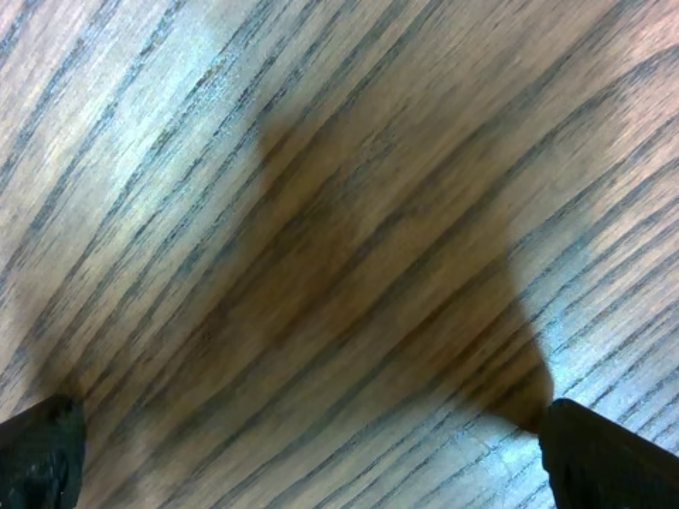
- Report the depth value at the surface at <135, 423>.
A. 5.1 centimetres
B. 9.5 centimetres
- B.
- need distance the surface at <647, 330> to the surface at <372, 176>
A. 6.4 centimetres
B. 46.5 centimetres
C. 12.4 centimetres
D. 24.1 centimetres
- A.
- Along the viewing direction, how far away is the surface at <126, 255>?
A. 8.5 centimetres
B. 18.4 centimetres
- A.
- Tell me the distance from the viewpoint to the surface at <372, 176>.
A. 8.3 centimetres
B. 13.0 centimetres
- A.
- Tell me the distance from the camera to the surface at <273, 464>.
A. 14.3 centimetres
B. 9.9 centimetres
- B.
